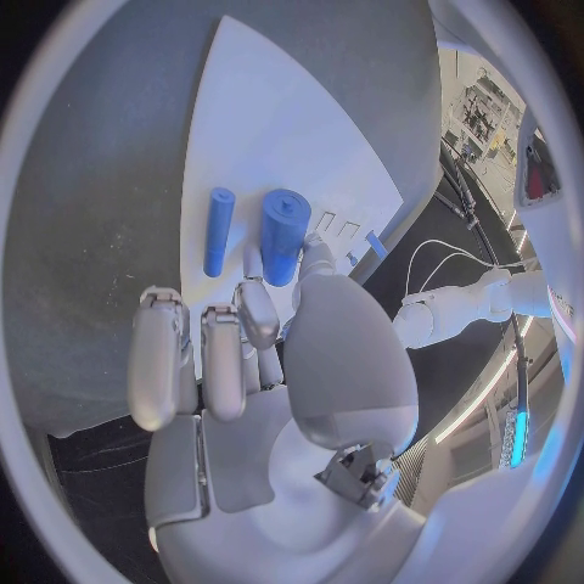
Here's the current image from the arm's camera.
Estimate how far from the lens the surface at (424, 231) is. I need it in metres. Approximately 0.564 metres.
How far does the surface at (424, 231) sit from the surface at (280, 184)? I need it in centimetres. Roughly 78.7 centimetres.
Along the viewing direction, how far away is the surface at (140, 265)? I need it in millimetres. Its depth is about 85 millimetres.
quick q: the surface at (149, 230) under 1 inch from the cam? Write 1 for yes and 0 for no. 0
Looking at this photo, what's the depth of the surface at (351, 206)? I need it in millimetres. Around 181 millimetres.
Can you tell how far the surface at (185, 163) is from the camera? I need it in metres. That's 0.065 metres.
